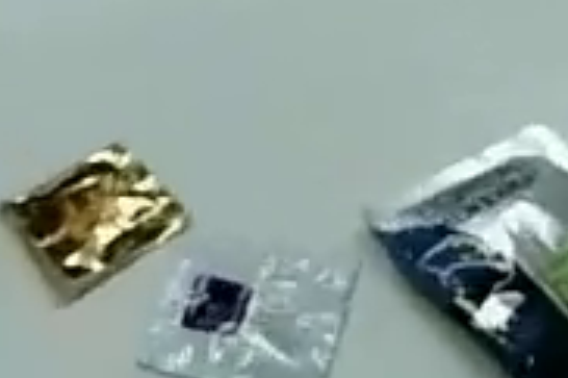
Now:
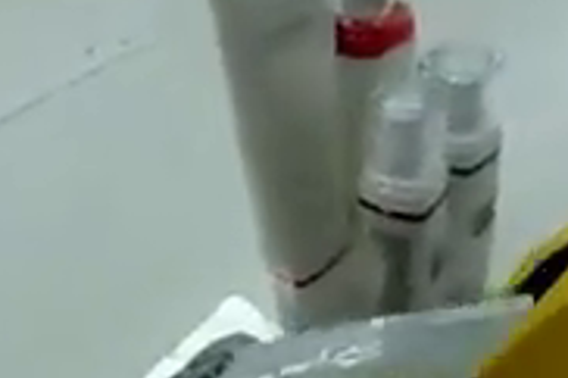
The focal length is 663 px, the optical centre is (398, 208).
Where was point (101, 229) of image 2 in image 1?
[388, 29]
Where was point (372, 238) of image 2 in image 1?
out of view
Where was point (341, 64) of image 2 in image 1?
out of view
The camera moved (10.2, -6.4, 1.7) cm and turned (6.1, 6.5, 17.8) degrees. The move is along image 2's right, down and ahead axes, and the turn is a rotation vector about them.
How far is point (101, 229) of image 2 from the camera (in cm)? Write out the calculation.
In image 1: (388, 29)
Lens distortion: too large to triangulate
Depth ~ 36.5 cm
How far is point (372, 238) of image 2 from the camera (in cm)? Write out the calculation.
In image 1: out of view, so can't triangulate
Depth ~ 25.4 cm
